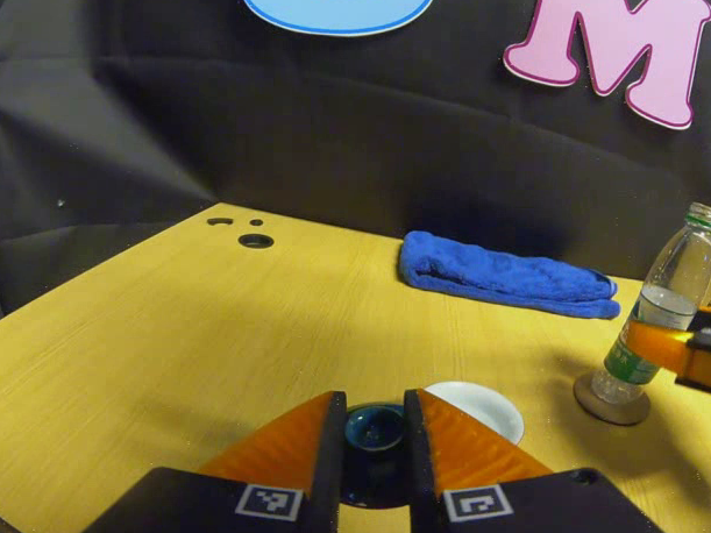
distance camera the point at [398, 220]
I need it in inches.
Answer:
25.2
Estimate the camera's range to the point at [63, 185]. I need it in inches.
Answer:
21.3
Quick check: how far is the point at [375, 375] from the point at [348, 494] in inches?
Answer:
9.1
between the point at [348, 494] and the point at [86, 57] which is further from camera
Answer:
point at [86, 57]
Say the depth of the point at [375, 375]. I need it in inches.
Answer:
13.2
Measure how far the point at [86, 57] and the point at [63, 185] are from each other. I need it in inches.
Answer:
10.9
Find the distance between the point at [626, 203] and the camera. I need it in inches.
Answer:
20.4
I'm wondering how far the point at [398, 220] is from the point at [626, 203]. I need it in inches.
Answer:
16.2
